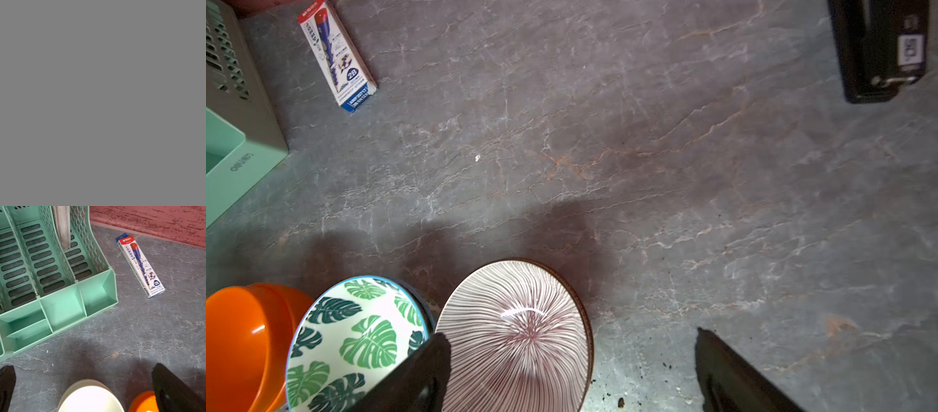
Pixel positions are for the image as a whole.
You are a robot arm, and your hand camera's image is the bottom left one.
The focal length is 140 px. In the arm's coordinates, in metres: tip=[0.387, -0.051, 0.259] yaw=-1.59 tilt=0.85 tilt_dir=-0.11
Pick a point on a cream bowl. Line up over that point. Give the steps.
Cream bowl: at (89, 401)
Where the gripper would land: (72, 356)
Error right in the image ≈ 0.032 m
Error up in the image ≈ -0.069 m
Image right, in the arm's axes = (cos(yaw), sin(yaw)) = (cos(-1.59), sin(-1.59)) = (-0.019, -1.000)
Image up, in the arm's axes = (-sin(yaw), cos(yaw)) = (1.000, -0.019)
Move = error right × image right + error up × image up = 0.032 × (-0.019, -1.000) + (-0.069) × (1.000, -0.019) = (-0.070, -0.031) m
Goal = tip + move = (0.387, -0.051) + (-0.070, -0.031) = (0.317, -0.082) m
Distance to move = √((-0.070)² + (-0.031)²) = 0.077 m
Lined up already (within 0.02 m)? 0.077 ≥ 0.02, so no
